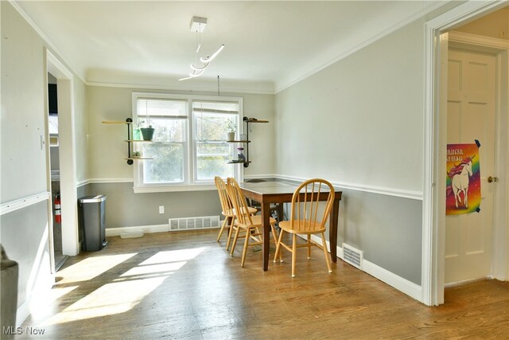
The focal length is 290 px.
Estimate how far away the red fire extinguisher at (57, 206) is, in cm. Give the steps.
Opposite edges: (57, 193), (57, 223)
Actual size ≈ 35.2 cm
Size in pixels = 223 − 193 = 30 px
Distance = focal length × actual size / size in pixels = 290 × 35.2 / 30 = 340.3 cm
